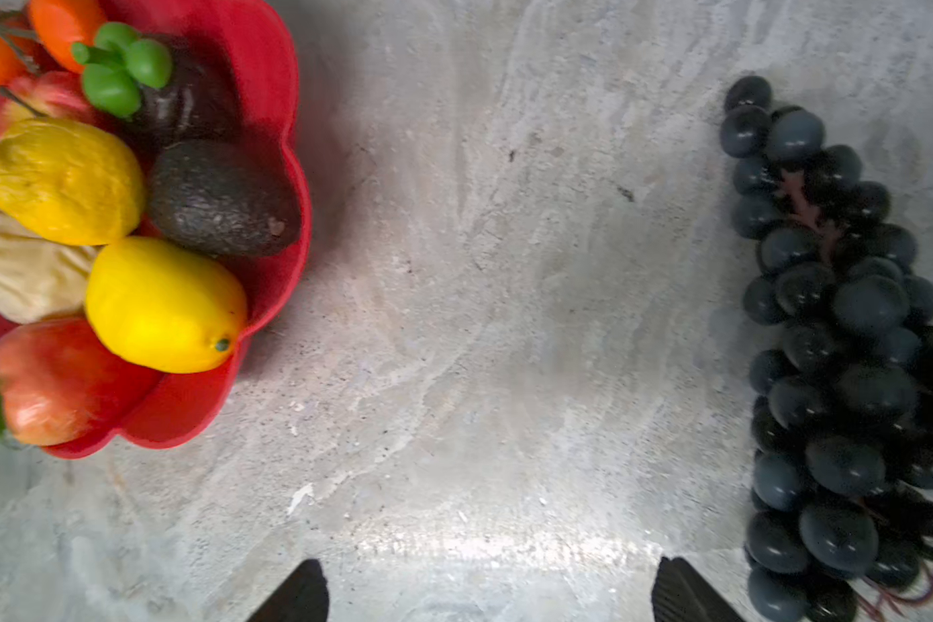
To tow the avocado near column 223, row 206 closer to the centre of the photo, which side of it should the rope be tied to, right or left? Right.
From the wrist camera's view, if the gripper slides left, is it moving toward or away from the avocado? Toward.
